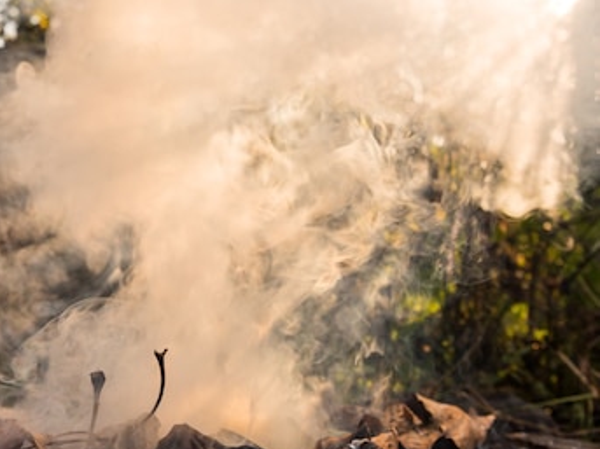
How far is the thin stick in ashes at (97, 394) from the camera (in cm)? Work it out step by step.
Endpoints: (93, 371), (92, 438)
True span ≈ 5.2 cm
Span in pixels = sqrt((93 - 92)^2 + (438 - 371)^2) = 67 px
Focal length ≈ 1190 px
Depth = focal length * true span / span in pixels = 1190 * 5.2 / 67 = 92.4 cm
